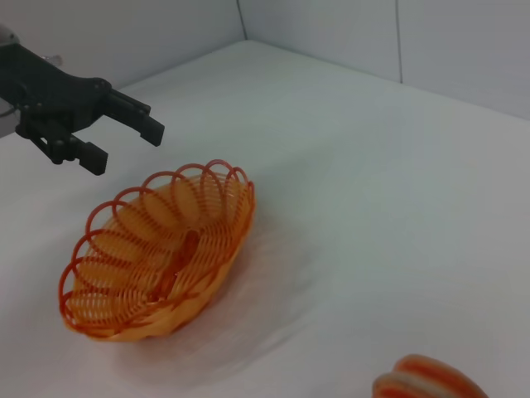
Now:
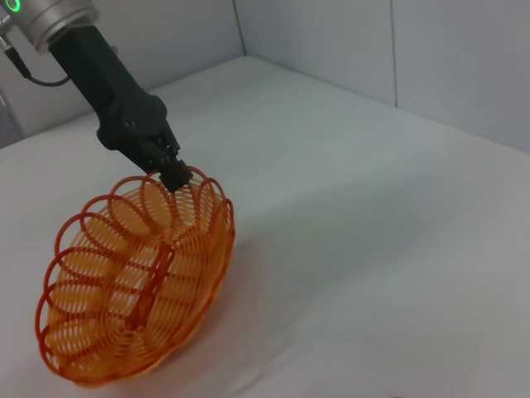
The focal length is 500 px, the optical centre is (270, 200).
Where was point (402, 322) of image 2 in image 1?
[419, 288]
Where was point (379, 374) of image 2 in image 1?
[398, 338]
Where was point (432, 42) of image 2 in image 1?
[438, 14]
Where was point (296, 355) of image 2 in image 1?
[313, 323]
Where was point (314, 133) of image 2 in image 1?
[320, 111]
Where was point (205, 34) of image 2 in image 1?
[206, 19]
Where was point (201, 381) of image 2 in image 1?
[220, 351]
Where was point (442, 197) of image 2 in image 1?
[453, 168]
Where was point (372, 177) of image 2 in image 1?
[381, 151]
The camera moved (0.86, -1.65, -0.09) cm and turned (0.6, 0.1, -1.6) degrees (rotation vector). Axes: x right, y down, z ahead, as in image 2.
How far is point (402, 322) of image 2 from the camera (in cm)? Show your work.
Match in image 1: (419, 288)
Lens distortion: small
Corrected for the turn = (419, 288) rotated by (-0.6, -0.1, 1.6) degrees = (416, 297)
Shift in y = 297 − 322 = -25 px
Pixels from centre = 297 − 200 = 97 px
Depth = (focal length × move down − pixels from centre × move ahead) / shift = (500 × (-1.65) − 97 × (-0.09)) / (-25) = (-825 − (-8.73)) / (-25) = -816.27 / (-25) = 32.7 cm
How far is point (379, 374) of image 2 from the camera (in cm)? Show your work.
Match in image 1: (398, 338)
Lens distortion: small
Corrected for the turn = (398, 338) rotated by (-0.6, -0.1, 1.6) degrees = (393, 347)
Shift in y = 347 − 374 = -27 px
Pixels from centre = 347 − 200 = 147 px
Depth = (focal length × move down − pixels from centre × move ahead) / shift = (500 × (-1.65) − 147 × (-0.09)) / (-27) = (-825 − (-13.23)) / (-27) = -811.77 / (-27) = 30.1 cm
